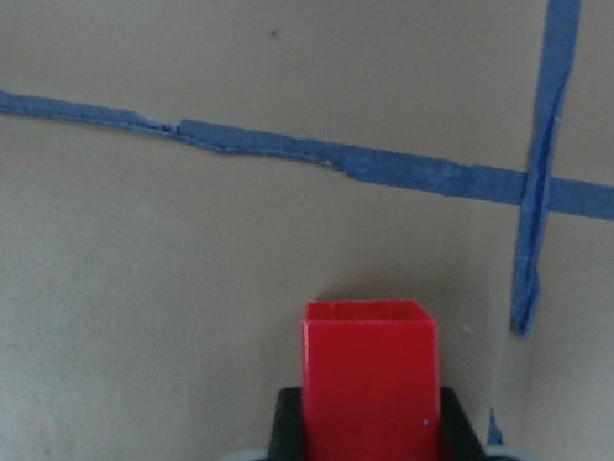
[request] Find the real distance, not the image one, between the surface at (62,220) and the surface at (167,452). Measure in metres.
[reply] 0.074 m
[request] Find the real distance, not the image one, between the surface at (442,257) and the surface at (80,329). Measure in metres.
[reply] 0.107 m
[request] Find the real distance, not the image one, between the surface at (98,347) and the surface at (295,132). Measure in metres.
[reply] 0.085 m
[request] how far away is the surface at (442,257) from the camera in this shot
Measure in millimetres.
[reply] 169 mm
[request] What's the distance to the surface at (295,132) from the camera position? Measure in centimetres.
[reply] 16.9 cm
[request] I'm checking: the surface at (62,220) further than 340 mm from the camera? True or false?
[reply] false
